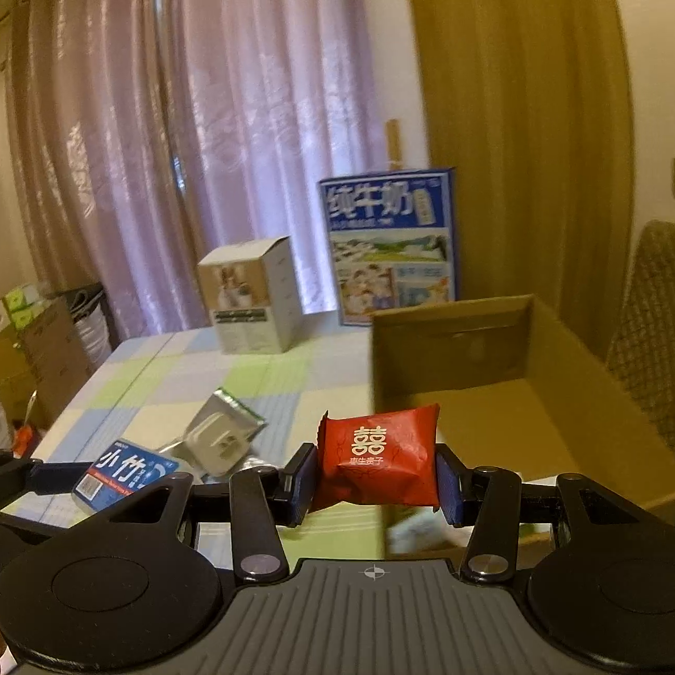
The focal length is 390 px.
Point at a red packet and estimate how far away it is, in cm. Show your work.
Location: (379, 457)
Opposite edges: (375, 414), (377, 505)
Size in the image = √((377 - 375)² + (505 - 414)²) = 91 px
True size ≈ 3.3 cm
Depth = focal length · true size / size in the image = 390 · 3.3 / 91 = 14.1 cm
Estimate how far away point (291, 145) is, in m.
1.323
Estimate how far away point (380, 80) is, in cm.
112.6
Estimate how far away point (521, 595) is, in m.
0.050
